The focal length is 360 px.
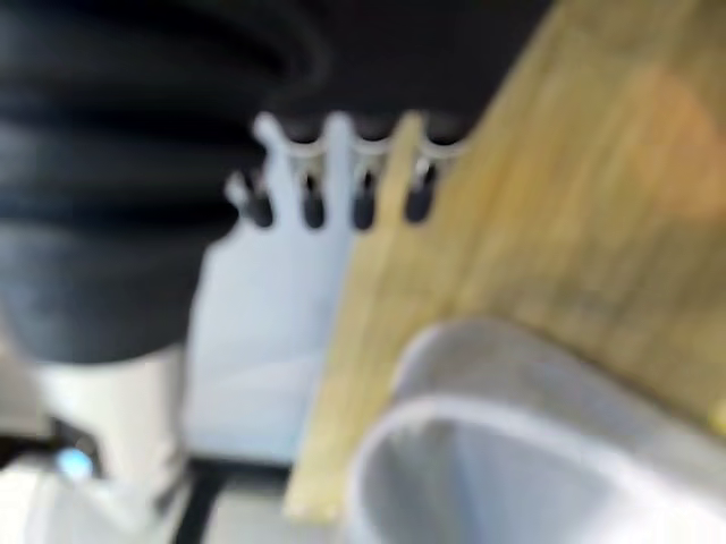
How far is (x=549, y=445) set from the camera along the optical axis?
138 millimetres

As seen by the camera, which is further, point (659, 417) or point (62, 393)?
point (659, 417)

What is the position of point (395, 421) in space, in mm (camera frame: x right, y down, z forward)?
(23, 61, 166)

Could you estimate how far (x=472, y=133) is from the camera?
0.095m

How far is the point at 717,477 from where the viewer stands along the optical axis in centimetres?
13.3

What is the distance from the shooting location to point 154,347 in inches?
3.94

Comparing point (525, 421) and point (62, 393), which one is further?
point (525, 421)

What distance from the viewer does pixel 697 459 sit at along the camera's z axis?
14.1cm

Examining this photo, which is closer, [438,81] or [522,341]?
[438,81]

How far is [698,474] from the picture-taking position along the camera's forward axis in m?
0.132

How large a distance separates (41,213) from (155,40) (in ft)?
0.105

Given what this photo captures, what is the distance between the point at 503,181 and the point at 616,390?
0.405 feet

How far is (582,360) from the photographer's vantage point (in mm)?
211

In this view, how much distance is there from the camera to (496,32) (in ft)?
0.214

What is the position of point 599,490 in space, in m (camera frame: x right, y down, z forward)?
(0.146, 0.116, 0.206)

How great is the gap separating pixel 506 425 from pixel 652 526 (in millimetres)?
117

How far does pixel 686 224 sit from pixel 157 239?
0.233 metres

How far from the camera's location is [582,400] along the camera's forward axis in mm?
163

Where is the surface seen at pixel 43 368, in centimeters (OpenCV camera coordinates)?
(-7.1, 1.9, 8.4)

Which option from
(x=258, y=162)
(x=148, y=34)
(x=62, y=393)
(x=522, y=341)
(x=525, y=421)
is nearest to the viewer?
(x=148, y=34)

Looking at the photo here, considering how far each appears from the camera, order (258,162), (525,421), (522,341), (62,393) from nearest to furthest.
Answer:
(258,162) → (62,393) → (525,421) → (522,341)

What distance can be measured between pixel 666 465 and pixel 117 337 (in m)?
0.184

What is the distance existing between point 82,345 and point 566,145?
20.8 cm
